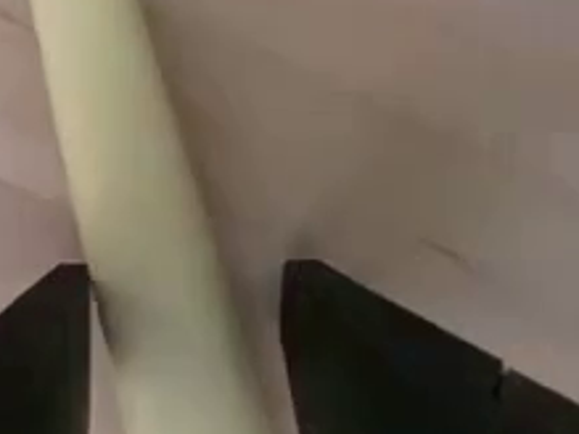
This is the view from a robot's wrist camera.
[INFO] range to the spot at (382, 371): 8.1 cm
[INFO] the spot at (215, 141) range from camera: 10.3 cm
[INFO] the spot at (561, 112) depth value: 10.3 cm
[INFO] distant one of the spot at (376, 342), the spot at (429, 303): the spot at (429, 303)
